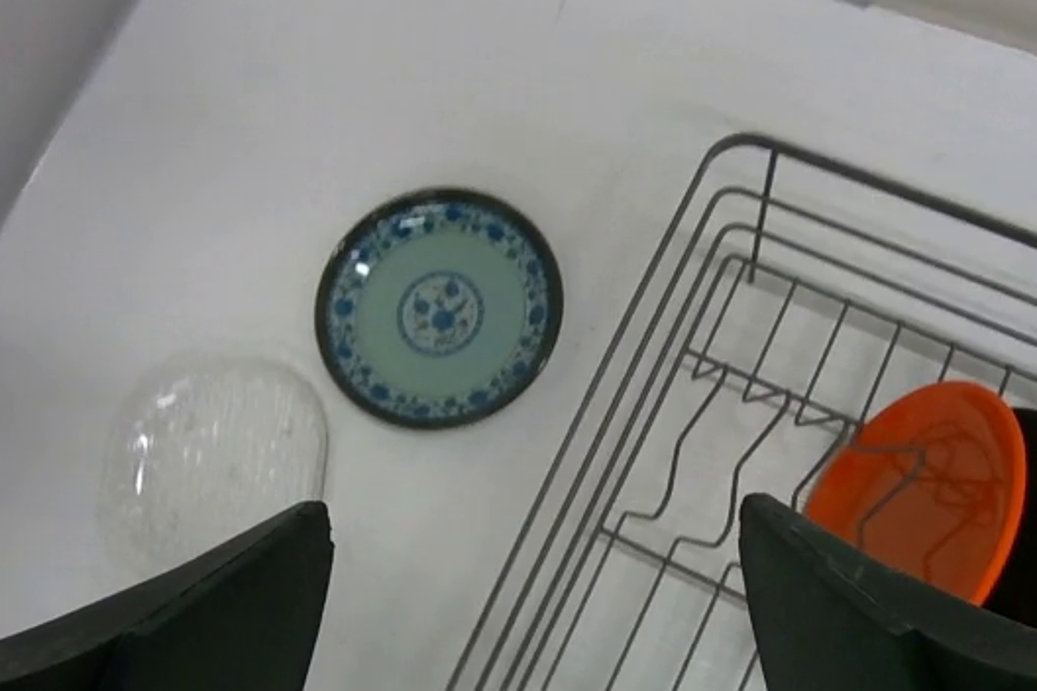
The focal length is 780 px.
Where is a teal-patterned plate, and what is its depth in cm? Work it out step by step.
Position in the image: (436, 315)
Edge pixels: (350, 397), (526, 221)
Size in the image = sqrt((526 - 350)^2 + (397 - 221)^2) = 249 px
Actual size: about 14.7 cm
Depth = focal length * actual size / size in the image = 780 * 14.7 / 249 = 46.0 cm
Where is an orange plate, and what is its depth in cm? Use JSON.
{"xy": [943, 525], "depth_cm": 31.7}
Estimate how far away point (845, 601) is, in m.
0.093
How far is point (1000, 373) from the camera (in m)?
0.425
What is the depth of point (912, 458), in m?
0.355
